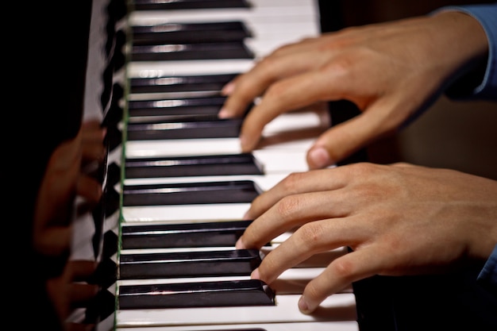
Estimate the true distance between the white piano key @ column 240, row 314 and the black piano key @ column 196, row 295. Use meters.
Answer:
0.029m
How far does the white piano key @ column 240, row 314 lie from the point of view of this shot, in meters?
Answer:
0.501m
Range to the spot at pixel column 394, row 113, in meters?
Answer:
0.570m
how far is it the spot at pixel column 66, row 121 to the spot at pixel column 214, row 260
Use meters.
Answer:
0.124m
